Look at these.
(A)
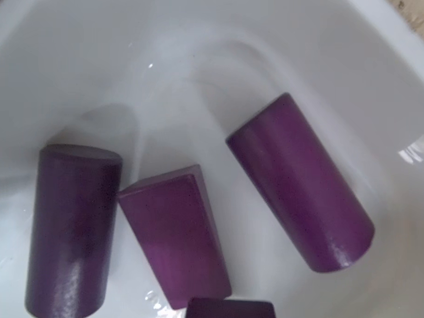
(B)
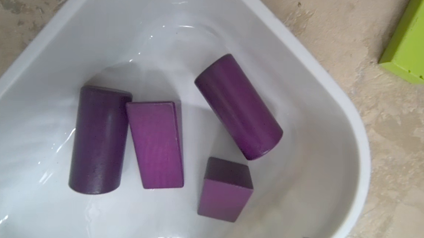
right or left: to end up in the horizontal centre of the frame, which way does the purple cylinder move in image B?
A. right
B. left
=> A
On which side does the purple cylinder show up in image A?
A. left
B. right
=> B
